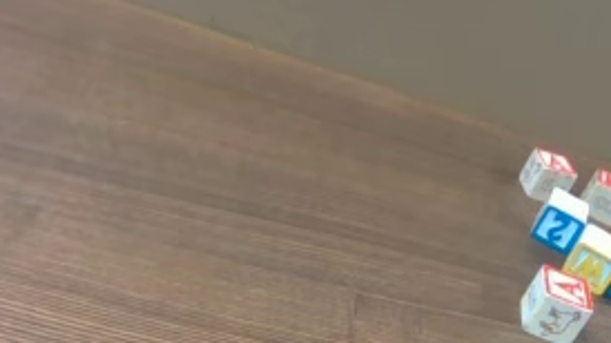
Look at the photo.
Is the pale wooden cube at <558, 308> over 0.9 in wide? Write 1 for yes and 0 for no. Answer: 1
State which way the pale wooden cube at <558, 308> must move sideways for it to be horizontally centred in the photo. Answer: Left
